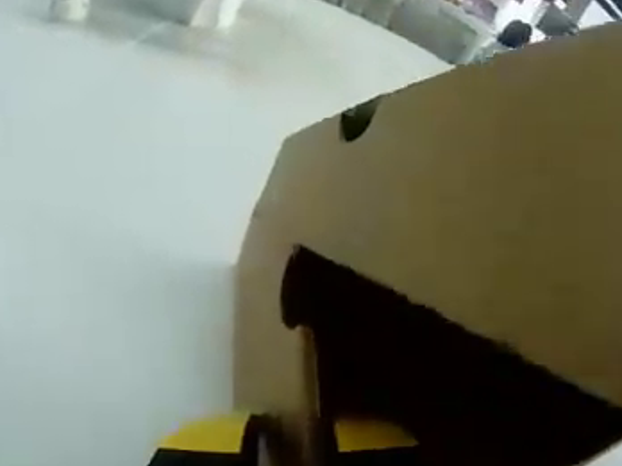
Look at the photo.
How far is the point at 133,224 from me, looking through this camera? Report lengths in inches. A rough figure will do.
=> approximately 8in
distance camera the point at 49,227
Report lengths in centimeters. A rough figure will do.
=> approximately 18cm
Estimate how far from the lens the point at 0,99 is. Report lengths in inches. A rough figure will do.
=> approximately 9in
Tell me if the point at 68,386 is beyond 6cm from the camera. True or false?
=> true
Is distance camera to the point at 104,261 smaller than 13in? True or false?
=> true
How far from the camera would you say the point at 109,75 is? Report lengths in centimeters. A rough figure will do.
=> approximately 30cm
